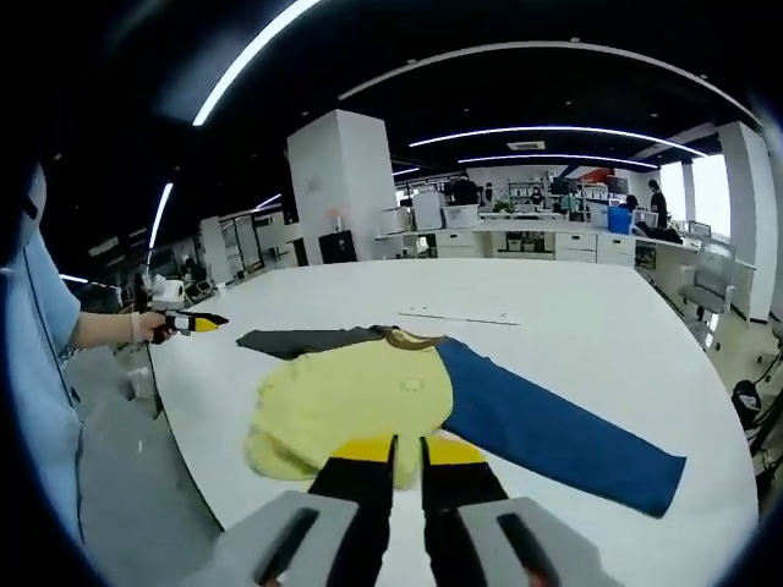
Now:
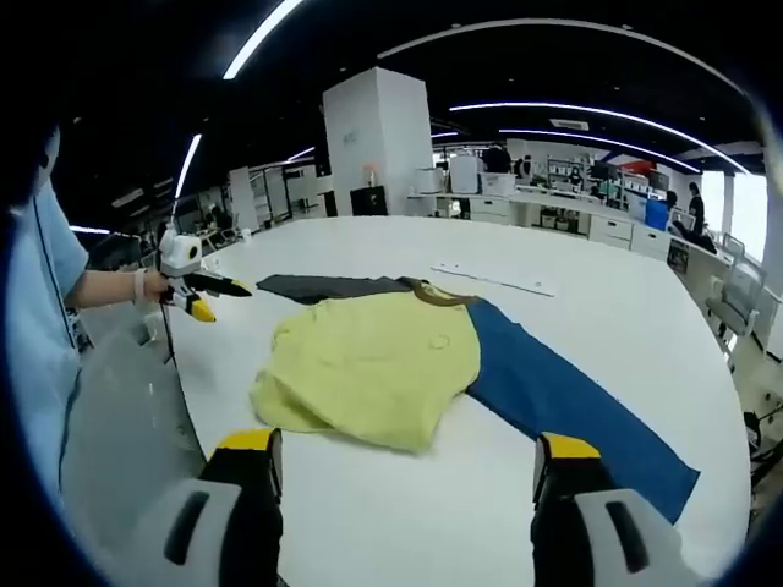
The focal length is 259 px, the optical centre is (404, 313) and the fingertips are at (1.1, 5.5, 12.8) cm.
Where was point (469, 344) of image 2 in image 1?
[441, 383]
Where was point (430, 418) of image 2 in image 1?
[410, 455]
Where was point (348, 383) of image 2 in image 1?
[333, 431]
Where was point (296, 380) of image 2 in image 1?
[285, 432]
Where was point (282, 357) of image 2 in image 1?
[270, 412]
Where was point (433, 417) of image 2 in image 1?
[414, 453]
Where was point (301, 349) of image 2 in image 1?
[286, 402]
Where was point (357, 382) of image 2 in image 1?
[342, 430]
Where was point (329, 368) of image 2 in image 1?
[313, 419]
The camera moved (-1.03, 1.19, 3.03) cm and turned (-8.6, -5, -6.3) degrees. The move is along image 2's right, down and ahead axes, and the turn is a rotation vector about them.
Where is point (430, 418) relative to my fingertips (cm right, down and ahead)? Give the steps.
Same point in image 1: (410, 455)
Lens distortion: too large to triangulate
Depth ≈ 22.8 cm
Right of the camera ≈ 2.4 cm
Down from the camera ≈ 9.9 cm
From the fingertips = (right, down, depth) − fingertips = (2.4, 9.9, 22.8) − (1.1, 5.5, 12.8) = (1.3, 4.4, 10.0) cm
Between the fingers? no
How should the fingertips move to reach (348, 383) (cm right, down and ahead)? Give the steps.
Same point in image 1: (333, 431)
Lens distortion: small
Without the rotation = (333, 431) rotated by (8.6, 5, 6.3) degrees = (350, 378)
Parallax in y = 378 − 383 = -5 px, too small to triangulate
Depth ≈ 29.1 cm
Right of the camera ≈ -6.7 cm
Down from the camera ≈ 8.2 cm
From the fingertips = (right, down, depth) − fingertips = (-6.7, 8.2, 29.1) − (1.1, 5.5, 12.8) = (-7.8, 2.7, 16.3) cm
Between the fingers? no
